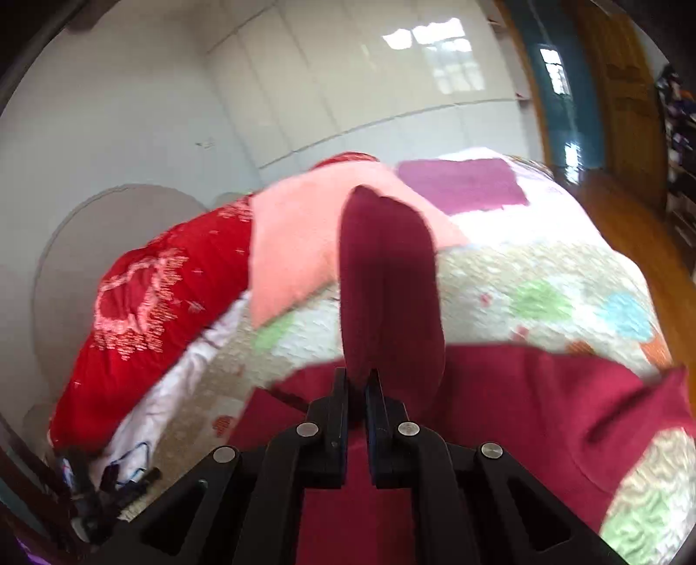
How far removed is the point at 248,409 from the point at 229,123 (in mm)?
2375

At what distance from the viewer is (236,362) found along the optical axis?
45.2 cm

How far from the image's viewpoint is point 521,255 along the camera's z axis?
367 millimetres

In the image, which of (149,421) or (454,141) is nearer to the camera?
(149,421)

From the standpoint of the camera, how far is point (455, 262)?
421 mm

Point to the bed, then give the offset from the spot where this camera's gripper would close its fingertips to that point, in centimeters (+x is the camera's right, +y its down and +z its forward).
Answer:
(544, 270), offset (29.0, -9.6, 19.4)

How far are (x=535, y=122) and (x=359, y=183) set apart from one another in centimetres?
223.4

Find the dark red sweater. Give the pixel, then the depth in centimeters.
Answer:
[522,400], 20.5 centimeters

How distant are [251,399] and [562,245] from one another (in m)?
0.538

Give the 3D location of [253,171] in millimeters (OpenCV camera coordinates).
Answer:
(-829, -1205, 2017)

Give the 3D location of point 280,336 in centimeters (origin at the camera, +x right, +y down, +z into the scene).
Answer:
(-11.6, 4.4, 44.8)

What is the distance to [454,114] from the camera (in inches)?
51.50

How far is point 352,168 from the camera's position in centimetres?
52.5

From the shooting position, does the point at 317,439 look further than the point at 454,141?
No

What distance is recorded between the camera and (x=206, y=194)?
1607 millimetres

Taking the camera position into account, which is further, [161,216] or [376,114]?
[376,114]

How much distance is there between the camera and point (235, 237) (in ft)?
2.062

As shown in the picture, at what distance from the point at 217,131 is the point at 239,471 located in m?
2.382

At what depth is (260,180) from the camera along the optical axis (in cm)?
208.9
